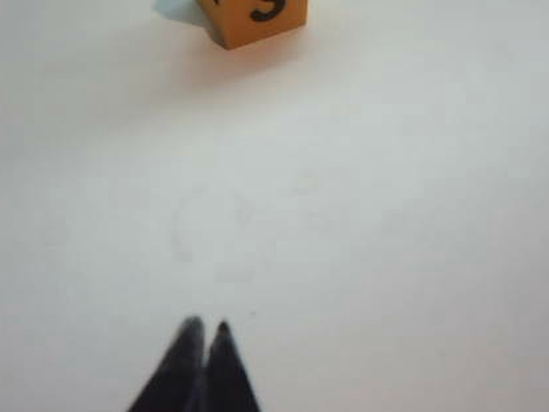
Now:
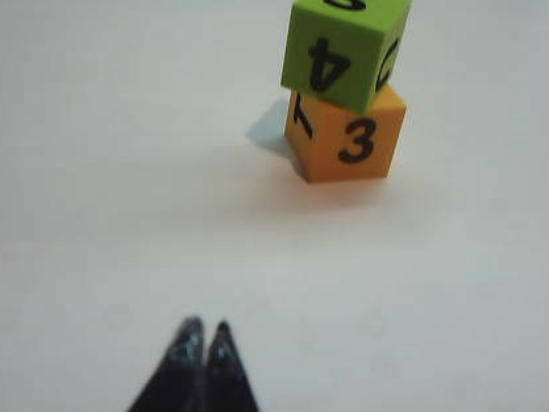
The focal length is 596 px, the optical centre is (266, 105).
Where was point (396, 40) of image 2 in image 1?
out of view
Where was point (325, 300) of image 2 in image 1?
[258, 172]
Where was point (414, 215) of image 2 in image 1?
[336, 60]
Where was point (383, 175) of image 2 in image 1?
[302, 24]
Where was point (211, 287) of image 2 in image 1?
[145, 186]
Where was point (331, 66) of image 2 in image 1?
out of view
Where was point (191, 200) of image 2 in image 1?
[108, 98]
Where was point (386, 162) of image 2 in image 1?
[302, 10]
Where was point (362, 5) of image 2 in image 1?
out of view
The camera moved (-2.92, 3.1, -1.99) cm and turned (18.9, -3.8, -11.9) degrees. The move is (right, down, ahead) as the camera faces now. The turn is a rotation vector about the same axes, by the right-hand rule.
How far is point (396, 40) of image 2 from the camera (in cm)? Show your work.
Same point in image 1: out of view, so can't triangulate
Depth ≈ 32.3 cm
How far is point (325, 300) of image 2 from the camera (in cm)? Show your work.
Same point in image 1: (258, 172)
Lens distortion: small
With the camera's turn undone = (258, 172) rotated by (-18.9, 3.8, 11.9) degrees = (262, 386)
Disparity in y = 386 − 300 = 86 px
Pixels from centre = 386 − 105 = 281 px
Depth = (focal length × move down − pixels from centre × move ahead) / disparity = (596 × 3.1 − 281 × (-1.99)) / 86 = (1847.6 − (-559.19)) / 86 = 2406.79 / 86 = 28.0 cm
